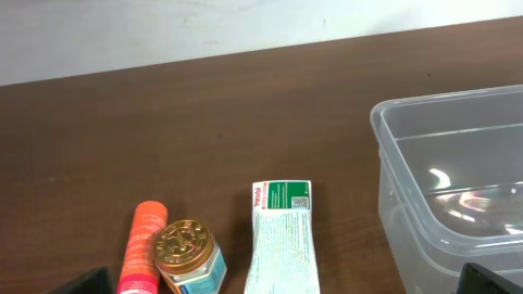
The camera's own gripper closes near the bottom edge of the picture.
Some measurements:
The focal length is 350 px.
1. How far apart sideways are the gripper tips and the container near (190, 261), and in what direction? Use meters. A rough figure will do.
I'd say 0.06 m to the left.
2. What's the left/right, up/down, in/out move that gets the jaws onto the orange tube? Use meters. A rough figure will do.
The fingertips need to go 0.10 m to the left, 0.11 m down and 0.10 m forward.
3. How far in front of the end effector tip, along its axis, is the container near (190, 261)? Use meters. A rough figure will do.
The container near (190, 261) is 0.11 m ahead.
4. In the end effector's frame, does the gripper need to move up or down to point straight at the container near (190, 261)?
In the end effector's frame, the vertical direction toward the container near (190, 261) is down.
